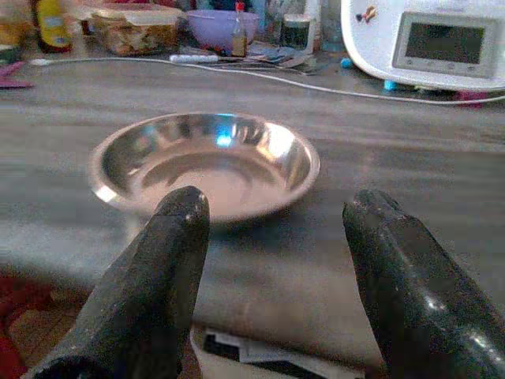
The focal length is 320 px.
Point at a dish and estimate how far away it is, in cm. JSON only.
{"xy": [207, 162], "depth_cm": 23.9}
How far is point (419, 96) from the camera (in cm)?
42.6
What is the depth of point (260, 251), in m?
0.168
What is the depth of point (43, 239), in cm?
16.9
